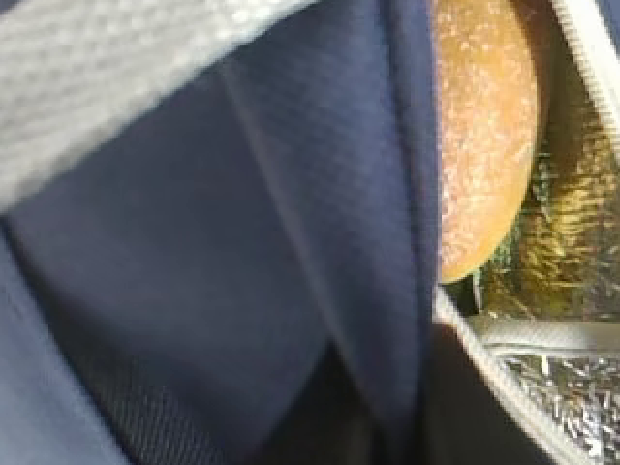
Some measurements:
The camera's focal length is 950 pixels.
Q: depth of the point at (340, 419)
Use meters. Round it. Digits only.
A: 0.09
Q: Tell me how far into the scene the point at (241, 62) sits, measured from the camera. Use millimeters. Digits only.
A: 98
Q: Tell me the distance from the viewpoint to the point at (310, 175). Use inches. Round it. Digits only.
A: 4
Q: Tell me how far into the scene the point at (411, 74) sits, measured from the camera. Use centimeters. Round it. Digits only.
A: 10
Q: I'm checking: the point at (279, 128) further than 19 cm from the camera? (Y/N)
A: N
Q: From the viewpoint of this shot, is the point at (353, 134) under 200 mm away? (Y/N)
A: Y
